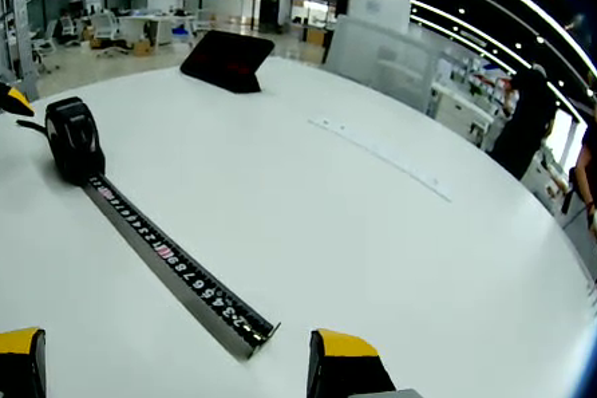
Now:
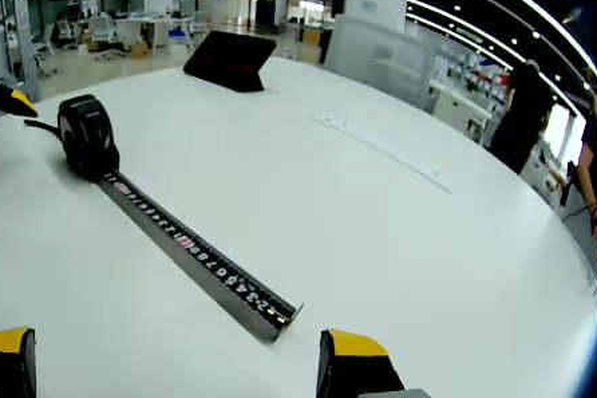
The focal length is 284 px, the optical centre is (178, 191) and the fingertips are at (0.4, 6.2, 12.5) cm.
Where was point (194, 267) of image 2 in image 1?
[172, 278]
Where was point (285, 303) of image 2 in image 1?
[263, 320]
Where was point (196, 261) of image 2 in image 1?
[173, 273]
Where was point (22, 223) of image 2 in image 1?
[8, 225]
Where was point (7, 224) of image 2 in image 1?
out of view
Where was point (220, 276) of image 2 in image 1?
[196, 289]
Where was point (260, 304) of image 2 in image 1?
[236, 320]
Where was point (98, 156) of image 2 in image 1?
[83, 160]
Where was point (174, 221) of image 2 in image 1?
[155, 229]
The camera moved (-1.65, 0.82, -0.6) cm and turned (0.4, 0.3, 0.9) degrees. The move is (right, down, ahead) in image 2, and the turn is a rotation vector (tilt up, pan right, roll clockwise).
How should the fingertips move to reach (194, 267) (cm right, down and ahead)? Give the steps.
Match in image 1: (172, 278)
Lens distortion: small
With the camera's turn undone = (172, 278) rotated by (-0.4, -0.3, -0.9) degrees = (172, 280)
Disparity in x = 172 - 194 = -22 px
Pixels from centre = 172 - 178 = -6 px
Depth = (focal length * move right - pixels from centre * move ahead) / disparity = (284 * (-1.65) - (-6) * (-0.6)) / (-22) = (-468.6 - 3.6) / (-22) = -472.2 / (-22) = 21.5 cm
Right of the camera ~ 1.3 cm
Down from the camera ~ 5.9 cm
Offset = (right, down, depth) - fingertips = (1.3, 5.9, 21.5) - (0.4, 6.2, 12.5) = (0.9, -0.3, 9.0) cm
Would closing now pinch that exact spot? no
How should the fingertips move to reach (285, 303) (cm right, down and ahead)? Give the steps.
Match in image 1: (263, 320)
Lens distortion: too large to triangulate
Depth ~ 17.0 cm
Right of the camera ~ 7.2 cm
Down from the camera ~ 7.5 cm
Offset = (right, down, depth) - fingertips = (7.2, 7.5, 17.0) - (0.4, 6.2, 12.5) = (6.8, 1.3, 4.5) cm
Would closing now pinch that exact spot? no
